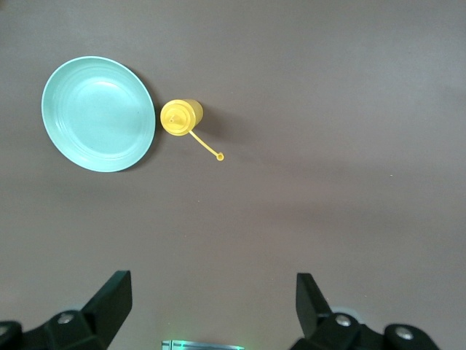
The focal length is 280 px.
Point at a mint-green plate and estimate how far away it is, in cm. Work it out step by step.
Position in the image: (98, 114)
Edge pixels: (55, 70), (142, 157)
Size in pixels = sqrt((142 - 55)^2 + (157 - 70)^2) = 123 px
Actual size ≈ 20.1 cm
Depth = focal length * actual size / size in pixels = 280 * 20.1 / 123 = 45.8 cm
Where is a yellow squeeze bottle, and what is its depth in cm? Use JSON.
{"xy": [180, 117], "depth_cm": 37.0}
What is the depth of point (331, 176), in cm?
54.9
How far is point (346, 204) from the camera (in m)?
0.57
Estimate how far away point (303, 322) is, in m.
0.13
